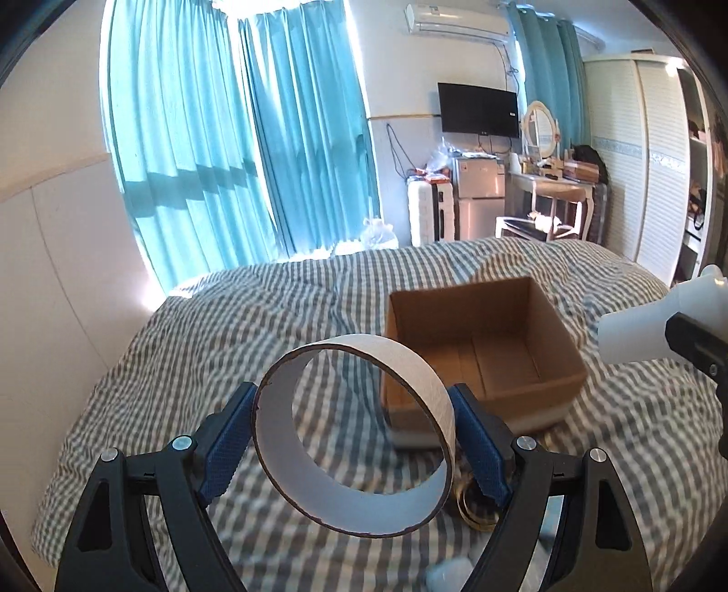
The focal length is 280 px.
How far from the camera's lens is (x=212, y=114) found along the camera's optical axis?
1160mm

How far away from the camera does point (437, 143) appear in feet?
6.108

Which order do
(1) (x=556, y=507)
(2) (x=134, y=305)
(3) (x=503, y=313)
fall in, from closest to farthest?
(1) (x=556, y=507), (3) (x=503, y=313), (2) (x=134, y=305)

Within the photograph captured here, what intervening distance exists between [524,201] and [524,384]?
2265 millimetres

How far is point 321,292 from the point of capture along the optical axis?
1.955 feet

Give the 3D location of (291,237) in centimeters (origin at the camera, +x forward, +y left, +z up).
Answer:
(237.1, 54.5, 66.6)

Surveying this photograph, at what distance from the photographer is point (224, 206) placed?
1.384 metres

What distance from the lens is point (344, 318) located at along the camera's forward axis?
499 millimetres

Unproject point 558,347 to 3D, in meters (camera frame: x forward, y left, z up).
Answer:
(0.270, -0.247, -0.042)

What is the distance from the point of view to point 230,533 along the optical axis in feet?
0.537

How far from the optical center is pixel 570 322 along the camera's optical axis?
376 mm

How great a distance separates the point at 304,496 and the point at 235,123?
2.110 metres

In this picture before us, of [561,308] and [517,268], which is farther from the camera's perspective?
[517,268]

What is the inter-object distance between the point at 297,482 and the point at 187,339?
44.6cm

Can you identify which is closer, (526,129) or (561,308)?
(561,308)

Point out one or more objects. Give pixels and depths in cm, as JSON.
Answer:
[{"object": "cardboard box", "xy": [482, 351], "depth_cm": 38.9}, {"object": "checked bedspread", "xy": [182, 346], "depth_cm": 44.0}, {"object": "wall television", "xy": [478, 109], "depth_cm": 161.9}]

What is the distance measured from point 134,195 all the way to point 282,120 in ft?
5.163

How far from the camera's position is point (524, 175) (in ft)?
5.595
